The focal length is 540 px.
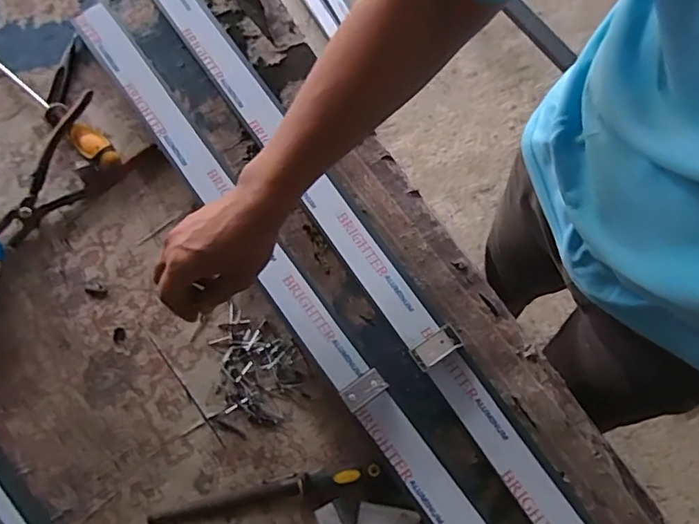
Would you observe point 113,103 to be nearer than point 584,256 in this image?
No

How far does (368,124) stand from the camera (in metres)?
0.443

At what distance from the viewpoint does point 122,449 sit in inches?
21.95

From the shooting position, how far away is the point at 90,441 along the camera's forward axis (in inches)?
22.08

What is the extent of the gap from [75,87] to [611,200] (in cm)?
63.8

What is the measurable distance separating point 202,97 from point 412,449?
18.94 inches

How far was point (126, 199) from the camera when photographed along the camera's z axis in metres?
0.637

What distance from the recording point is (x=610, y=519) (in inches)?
20.32

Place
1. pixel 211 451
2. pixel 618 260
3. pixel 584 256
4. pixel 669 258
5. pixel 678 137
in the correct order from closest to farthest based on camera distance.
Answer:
pixel 678 137 → pixel 669 258 → pixel 618 260 → pixel 584 256 → pixel 211 451

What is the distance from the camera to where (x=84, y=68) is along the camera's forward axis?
69.3cm

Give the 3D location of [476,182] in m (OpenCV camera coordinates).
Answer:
(0.345, -0.214, 1.436)

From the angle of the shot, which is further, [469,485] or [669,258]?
[469,485]

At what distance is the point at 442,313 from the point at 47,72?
1.867ft

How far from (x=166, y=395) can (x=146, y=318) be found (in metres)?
0.087

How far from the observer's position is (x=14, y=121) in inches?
26.30

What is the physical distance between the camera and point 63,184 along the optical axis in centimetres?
64.2

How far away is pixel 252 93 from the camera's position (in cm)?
64.0

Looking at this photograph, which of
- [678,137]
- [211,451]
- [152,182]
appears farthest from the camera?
[152,182]

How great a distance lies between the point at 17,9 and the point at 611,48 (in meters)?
0.732

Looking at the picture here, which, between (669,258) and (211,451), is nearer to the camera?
(669,258)

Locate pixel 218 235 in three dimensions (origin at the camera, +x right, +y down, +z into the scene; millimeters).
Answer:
(-112, -23, 467)

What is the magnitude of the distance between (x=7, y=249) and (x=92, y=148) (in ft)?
0.471

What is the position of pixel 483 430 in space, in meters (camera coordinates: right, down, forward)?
(0.132, 0.165, 0.521)
